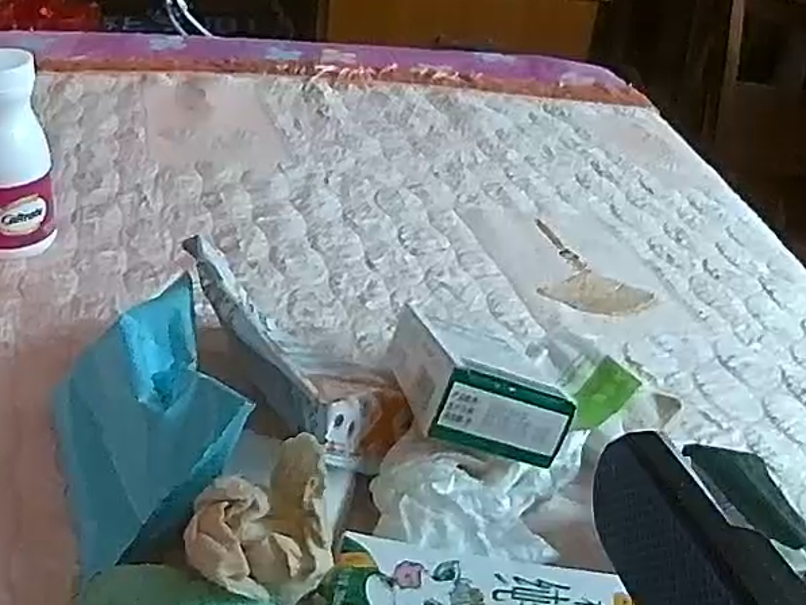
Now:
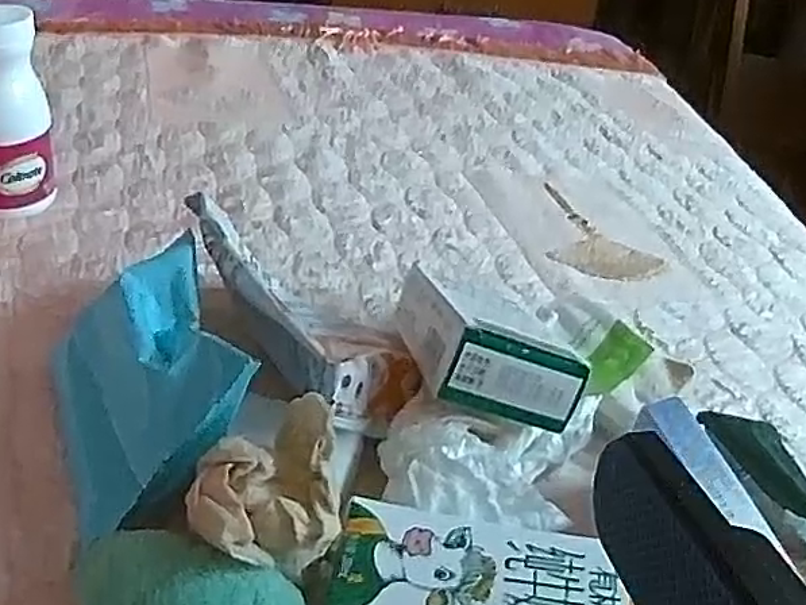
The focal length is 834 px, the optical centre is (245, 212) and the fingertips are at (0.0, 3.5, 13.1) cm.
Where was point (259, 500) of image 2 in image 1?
[254, 536]
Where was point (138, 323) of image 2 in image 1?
[137, 364]
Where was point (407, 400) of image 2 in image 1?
[398, 438]
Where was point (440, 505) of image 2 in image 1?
[430, 539]
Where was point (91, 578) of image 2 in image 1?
out of view
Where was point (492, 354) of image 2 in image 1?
[480, 393]
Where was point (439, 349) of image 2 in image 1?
[429, 387]
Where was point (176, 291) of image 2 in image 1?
[173, 332]
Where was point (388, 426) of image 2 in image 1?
[379, 463]
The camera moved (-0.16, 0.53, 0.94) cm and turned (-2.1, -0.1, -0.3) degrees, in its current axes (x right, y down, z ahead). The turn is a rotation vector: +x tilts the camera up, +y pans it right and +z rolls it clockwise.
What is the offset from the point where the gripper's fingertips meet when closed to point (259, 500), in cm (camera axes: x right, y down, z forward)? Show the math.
Same point in image 1: (254, 536)
Lens distortion: too large to triangulate
Estimated depth ≈ 21.2 cm
Right of the camera ≈ 0.4 cm
Down from the camera ≈ 7.6 cm
Offset = (right, down, depth) − fingertips = (0.4, 7.6, 21.2) − (0.0, 3.5, 13.1) = (0.4, 4.1, 8.1) cm
Between the fingers? no
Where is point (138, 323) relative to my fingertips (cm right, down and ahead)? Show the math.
Same point in image 1: (137, 364)
Lens distortion: small
Without the rotation = (137, 364) rotated by (2.1, 0.1, 0.3) degrees = (138, 332)
Parallax in y = 332 − 323 = 9 px, too small to triangulate
Estimated depth ≈ 28.9 cm
Right of the camera = (x − centre x) × depth / focal length = (138 − 245) × 28.9 / 834 = -3.7 cm
Down from the camera = (y − centre y) × depth / focal length = (323 − 212) × 28.9 / 834 = 3.8 cm
Offset = (right, down, depth) − fingertips = (-3.7, 3.8, 28.9) − (0.0, 3.5, 13.1) = (-3.7, 0.3, 15.8) cm
Between the fingers? no
